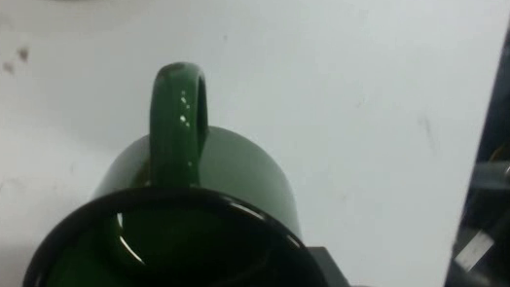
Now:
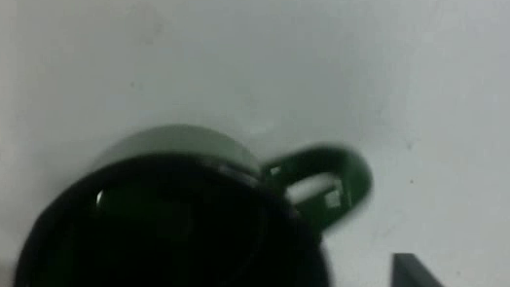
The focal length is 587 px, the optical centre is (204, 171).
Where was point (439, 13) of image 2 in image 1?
[370, 118]
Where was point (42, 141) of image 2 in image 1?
[103, 164]
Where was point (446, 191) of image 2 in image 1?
[370, 236]
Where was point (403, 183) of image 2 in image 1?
[342, 227]
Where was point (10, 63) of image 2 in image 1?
[93, 110]
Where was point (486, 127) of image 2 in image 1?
[397, 196]
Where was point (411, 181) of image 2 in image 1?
[347, 226]
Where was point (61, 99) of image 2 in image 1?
[122, 138]
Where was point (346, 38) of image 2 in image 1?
[311, 125]
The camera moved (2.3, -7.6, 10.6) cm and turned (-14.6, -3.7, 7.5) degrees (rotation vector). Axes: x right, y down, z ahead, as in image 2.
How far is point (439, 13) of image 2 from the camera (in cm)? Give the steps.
Match in image 1: (370, 118)
Lens distortion: small
Without the rotation = (370, 118) rotated by (14.6, 3.7, -7.5) degrees = (405, -69)
Parallax in y = -69 - 13 = -82 px
Pixels from centre = -69 - 171 = -240 px
Depth = (focal length * move down - pixels from centre * move ahead) / parallax = (587 * (-7.6) - (-240) * 10.6) / (-82) = (-4461.2 - (-2544)) / (-82) = -1917.2 / (-82) = 23.4 cm
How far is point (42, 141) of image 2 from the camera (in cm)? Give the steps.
Match in image 1: (103, 164)
Lens distortion: small
Without the rotation = (103, 164) rotated by (14.6, 3.7, -7.5) degrees = (129, 23)
Parallax in y = 23 - 141 = -118 px
Pixels from centre = 23 - 171 = -148 px
Depth = (focal length * move down - pixels from centre * move ahead) / parallax = (587 * (-7.6) - (-148) * 10.6) / (-118) = (-4461.2 - (-1568.8)) / (-118) = -2892.4 / (-118) = 24.5 cm
